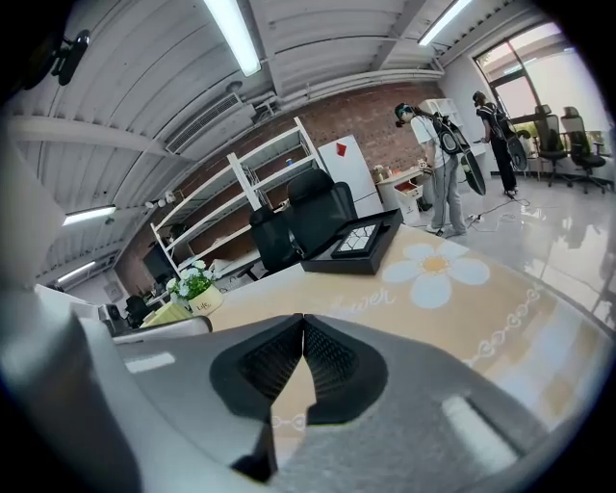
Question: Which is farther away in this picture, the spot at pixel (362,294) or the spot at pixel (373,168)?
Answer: The spot at pixel (373,168)

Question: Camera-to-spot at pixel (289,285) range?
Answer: Approximately 0.39 m

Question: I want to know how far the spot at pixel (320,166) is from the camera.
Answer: Approximately 1.64 m

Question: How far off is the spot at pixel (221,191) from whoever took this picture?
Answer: Approximately 2.27 m

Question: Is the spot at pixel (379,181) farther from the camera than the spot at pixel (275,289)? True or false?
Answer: True

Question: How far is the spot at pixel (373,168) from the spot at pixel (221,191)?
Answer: Approximately 2.67 m

